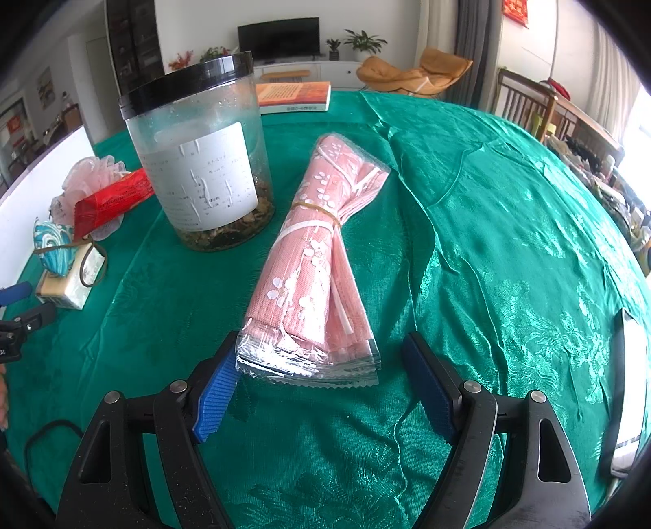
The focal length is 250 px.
Depth to point 184,328, please.
a. 0.059 m
b. 0.013 m
c. 0.028 m
d. 0.126 m
d
Measure the straight-line distance from point 428,462 to point 315,110.
a. 0.434 m
b. 1.996 m
c. 0.202 m
d. 0.931 m
a
If you measured from the camera, would point 209,452 or point 359,161 be closer?
a. point 209,452
b. point 359,161
a
Are the camera and point 315,110 separated by more than 0.2 m?
a. No
b. Yes
b
